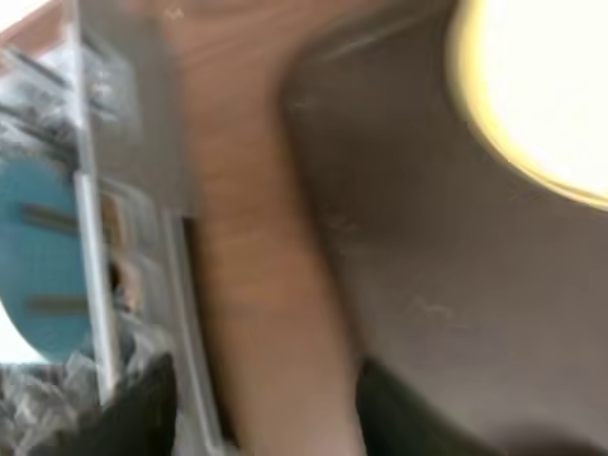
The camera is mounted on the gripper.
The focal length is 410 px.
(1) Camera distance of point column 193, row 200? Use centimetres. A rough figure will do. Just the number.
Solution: 29
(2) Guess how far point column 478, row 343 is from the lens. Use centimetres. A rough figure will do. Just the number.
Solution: 24
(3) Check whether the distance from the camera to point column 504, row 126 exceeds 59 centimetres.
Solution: No
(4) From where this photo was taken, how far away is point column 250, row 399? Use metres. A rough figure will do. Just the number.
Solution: 0.26
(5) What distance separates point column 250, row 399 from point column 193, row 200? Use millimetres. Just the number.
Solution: 141
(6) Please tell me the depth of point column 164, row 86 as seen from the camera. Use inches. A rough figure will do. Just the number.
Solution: 13
